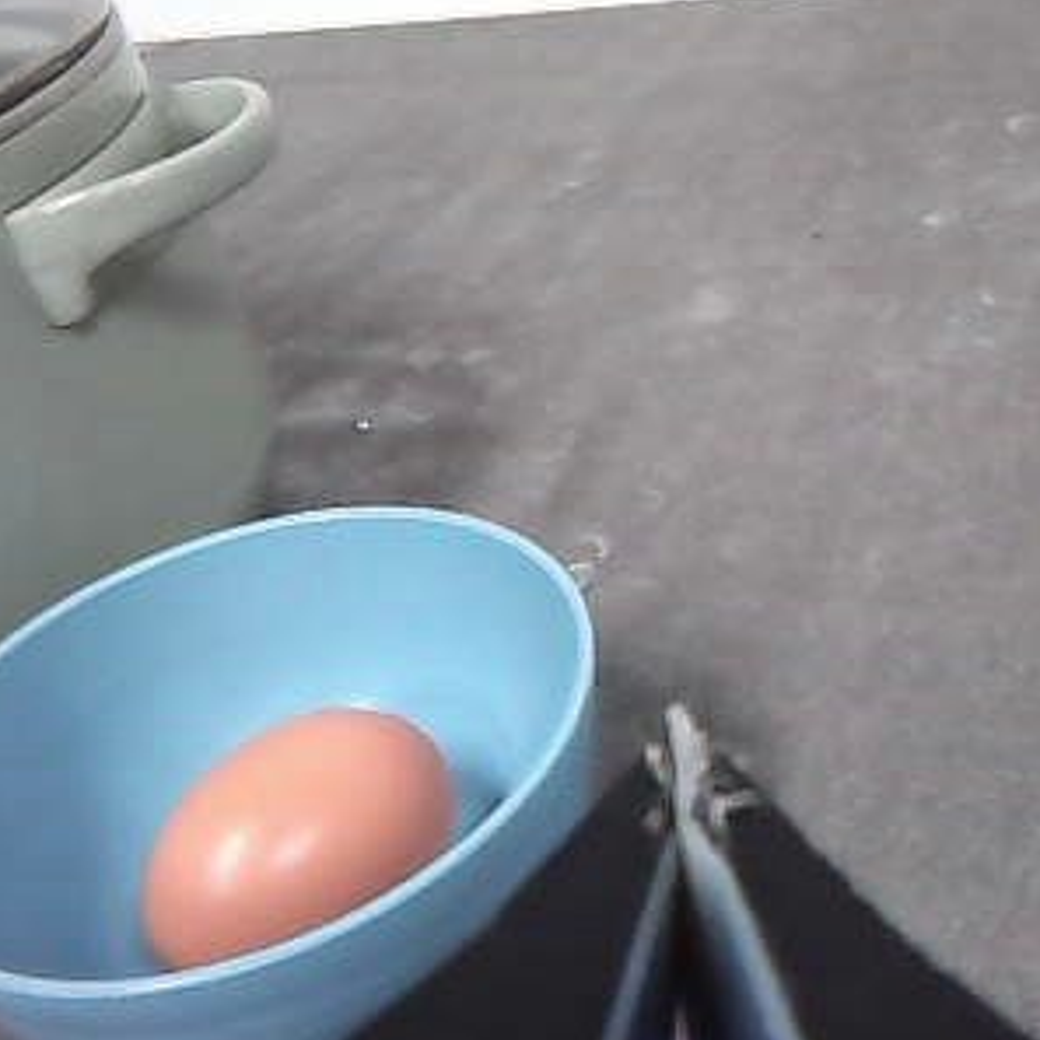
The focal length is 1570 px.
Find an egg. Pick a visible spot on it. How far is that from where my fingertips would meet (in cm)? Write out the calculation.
Where the fingertips would meet: at (685, 790), depth ~ 13.4 cm
Egg: at (327, 807), depth ~ 27.0 cm
Ahead = object depth - fingertip depth = 27.0 - 13.4 = 13.6 cm
Right of the fingertips ~ -6.1 cm
Down from the fingertips ~ 2.9 cm
Total distance = sqrt(ahead**2 + right**2 + down**2) = sqrt(13.6**2 + (-6.1)**2 + 2.9**2) = 15.2 cm
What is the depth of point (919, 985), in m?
0.091
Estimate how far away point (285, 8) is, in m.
0.839
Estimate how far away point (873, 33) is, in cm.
68.6
